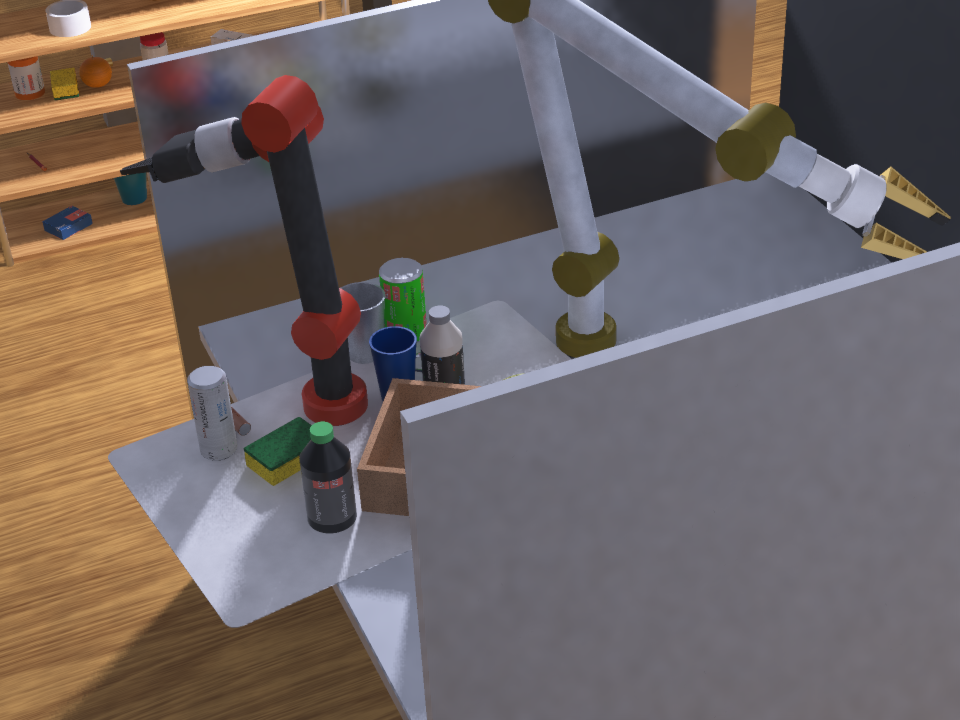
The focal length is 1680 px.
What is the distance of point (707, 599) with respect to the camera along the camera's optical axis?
1.897 metres

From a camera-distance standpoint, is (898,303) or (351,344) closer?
(898,303)

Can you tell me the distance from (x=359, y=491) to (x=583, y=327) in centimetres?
46.7

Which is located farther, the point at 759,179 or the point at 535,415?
the point at 759,179

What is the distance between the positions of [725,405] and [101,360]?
216.7 cm

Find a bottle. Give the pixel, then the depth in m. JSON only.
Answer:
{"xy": [442, 349], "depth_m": 2.391}

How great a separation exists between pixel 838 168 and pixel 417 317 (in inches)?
29.43

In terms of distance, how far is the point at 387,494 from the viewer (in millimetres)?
2243

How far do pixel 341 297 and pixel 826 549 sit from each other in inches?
31.09

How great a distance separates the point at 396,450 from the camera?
2366 mm

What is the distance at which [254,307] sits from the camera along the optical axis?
282.5 cm

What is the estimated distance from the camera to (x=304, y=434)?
7.725 ft

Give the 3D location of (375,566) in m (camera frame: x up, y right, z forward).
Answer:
(-0.269, -0.136, 2.186)

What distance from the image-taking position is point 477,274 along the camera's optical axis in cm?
272.2

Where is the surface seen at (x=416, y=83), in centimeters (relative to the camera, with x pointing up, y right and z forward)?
(44.7, -10.3, 271.7)

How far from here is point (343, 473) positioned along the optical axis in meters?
2.190

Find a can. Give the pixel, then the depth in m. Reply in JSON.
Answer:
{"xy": [404, 294], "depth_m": 2.511}

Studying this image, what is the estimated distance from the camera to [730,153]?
6.657 feet

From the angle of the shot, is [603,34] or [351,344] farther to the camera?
[351,344]
